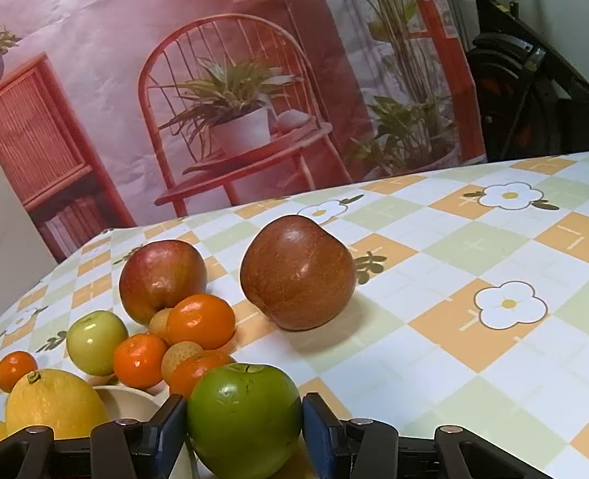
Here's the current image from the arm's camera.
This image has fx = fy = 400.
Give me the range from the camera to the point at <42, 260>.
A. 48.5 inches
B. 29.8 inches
A
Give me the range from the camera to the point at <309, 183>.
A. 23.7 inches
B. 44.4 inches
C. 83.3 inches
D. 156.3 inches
B
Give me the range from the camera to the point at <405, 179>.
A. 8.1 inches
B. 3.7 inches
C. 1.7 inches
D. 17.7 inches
D
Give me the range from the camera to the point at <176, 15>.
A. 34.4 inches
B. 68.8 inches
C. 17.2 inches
A
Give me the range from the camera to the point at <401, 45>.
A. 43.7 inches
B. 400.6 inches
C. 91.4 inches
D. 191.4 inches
A
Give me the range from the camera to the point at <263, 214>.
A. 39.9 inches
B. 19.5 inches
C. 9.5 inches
B
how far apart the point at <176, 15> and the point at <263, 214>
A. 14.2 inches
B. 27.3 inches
B
